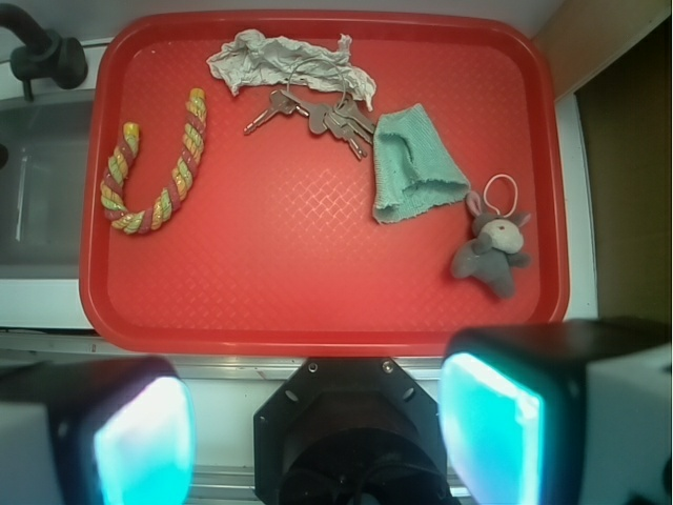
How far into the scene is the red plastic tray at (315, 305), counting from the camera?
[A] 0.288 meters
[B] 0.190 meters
A
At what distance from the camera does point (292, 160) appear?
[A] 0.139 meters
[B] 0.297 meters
B
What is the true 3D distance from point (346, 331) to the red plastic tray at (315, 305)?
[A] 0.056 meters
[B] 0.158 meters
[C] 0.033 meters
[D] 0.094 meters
C
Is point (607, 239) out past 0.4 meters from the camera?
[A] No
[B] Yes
A
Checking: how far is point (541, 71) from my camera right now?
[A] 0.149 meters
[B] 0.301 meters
B
